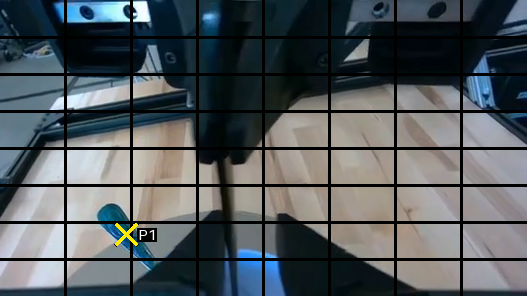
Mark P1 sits 23.9 centimetres from the camera.
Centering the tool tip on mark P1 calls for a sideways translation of 8.9 centimetres left.
